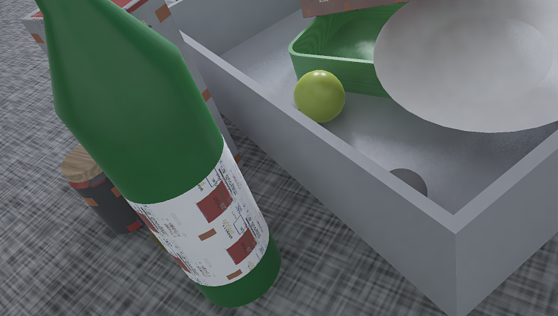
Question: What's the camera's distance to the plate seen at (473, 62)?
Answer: ~45.9 cm

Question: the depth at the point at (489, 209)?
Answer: ~26.3 cm

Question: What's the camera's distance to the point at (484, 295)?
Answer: ~33.6 cm

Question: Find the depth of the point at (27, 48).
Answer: ~114.0 cm

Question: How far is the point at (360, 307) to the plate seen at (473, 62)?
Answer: ~28.7 cm

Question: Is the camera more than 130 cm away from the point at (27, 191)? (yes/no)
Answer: no

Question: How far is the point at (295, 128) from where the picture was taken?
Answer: ~39.1 cm

